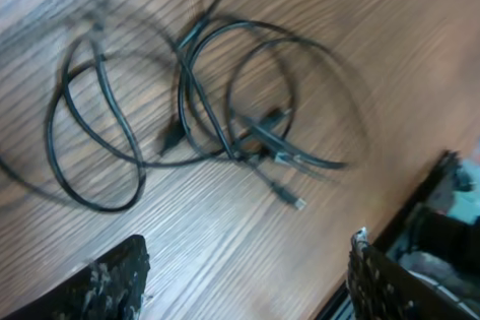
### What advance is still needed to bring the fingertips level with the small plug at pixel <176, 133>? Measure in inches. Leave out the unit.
7.8

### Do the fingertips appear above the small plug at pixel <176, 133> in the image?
no

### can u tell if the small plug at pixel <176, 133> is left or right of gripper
left

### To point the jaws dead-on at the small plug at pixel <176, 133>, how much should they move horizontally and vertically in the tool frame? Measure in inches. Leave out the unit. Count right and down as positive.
[-2.7, 2.2]

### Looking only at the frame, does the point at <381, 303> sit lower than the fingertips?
yes

